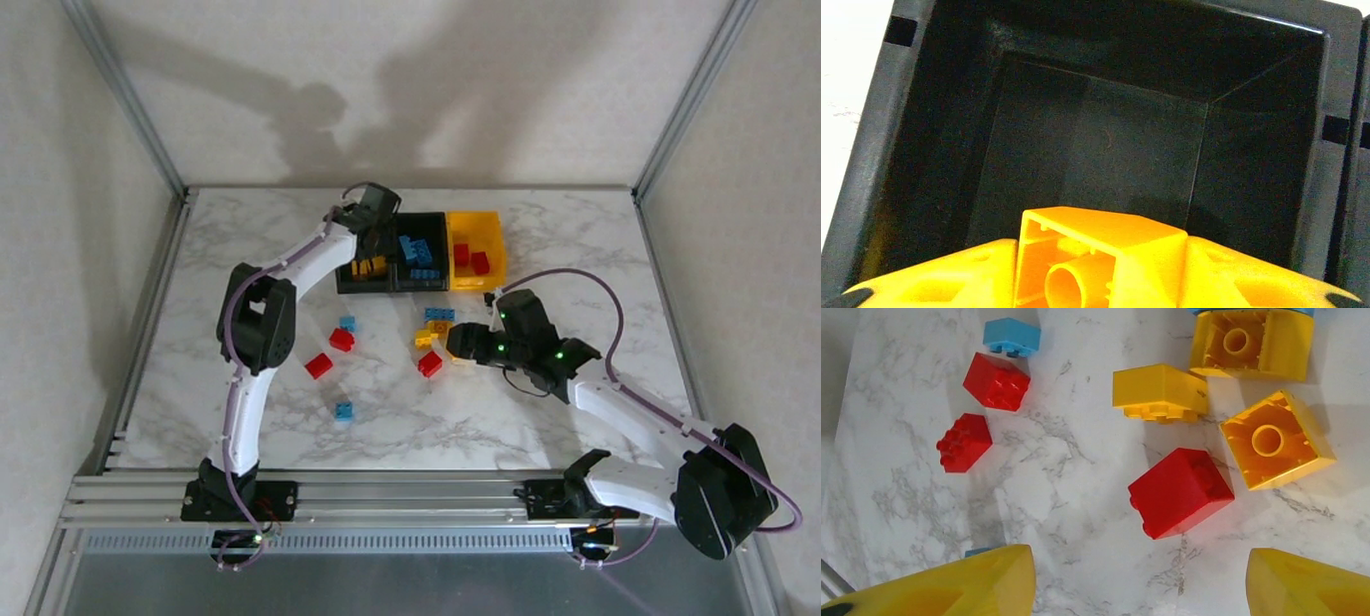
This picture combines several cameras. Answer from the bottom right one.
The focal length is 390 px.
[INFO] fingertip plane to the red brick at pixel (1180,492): 9 centimeters
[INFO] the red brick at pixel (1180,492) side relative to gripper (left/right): right
